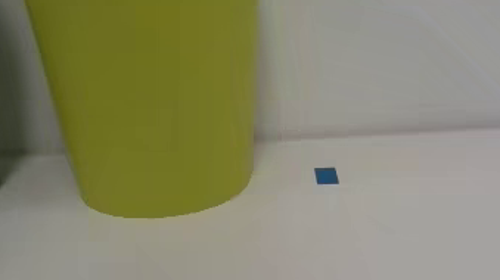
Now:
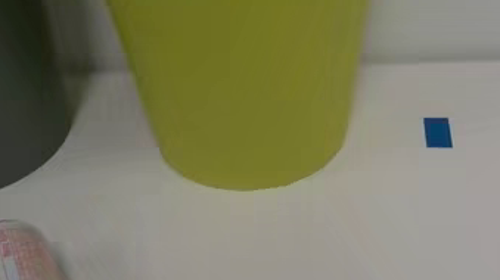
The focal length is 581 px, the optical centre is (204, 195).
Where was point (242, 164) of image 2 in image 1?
[154, 189]
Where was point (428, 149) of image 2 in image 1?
[319, 187]
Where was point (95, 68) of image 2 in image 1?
[25, 151]
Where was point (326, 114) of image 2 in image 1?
[226, 146]
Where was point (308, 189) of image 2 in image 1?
[215, 214]
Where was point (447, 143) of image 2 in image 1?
[335, 183]
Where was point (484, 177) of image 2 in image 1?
[366, 200]
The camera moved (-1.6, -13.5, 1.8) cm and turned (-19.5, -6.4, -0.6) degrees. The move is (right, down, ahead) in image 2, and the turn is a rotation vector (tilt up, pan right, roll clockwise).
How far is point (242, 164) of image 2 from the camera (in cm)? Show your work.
Match in image 1: (154, 189)
Lens distortion: small
Without the rotation = (154, 189) rotated by (19.5, 6.4, 0.6) degrees = (220, -18)
Parallax in y = -18 - 164 = -182 px
Pixels from centre = -18 - 195 = -213 px
Depth = (focal length * move down - pixels from centre * move ahead) / parallax = (581 * (-13.5) - (-213) * 1.8) / (-182) = (-7843.5 - (-383.4)) / (-182) = -7460.1 / (-182) = 41.0 cm
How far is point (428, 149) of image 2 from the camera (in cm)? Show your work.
Match in image 1: (319, 187)
Lens distortion: small
Without the rotation = (319, 187) rotated by (19.5, 6.4, 0.6) degrees = (400, -22)
Parallax in y = -22 - 149 = -171 px
Pixels from centre = -22 - 195 = -217 px
Depth = (focal length * move down - pixels from centre * move ahead) / parallax = (581 * (-13.5) - (-217) * 1.8) / (-171) = (-7843.5 - (-390.6)) / (-171) = -7452.9 / (-171) = 43.6 cm
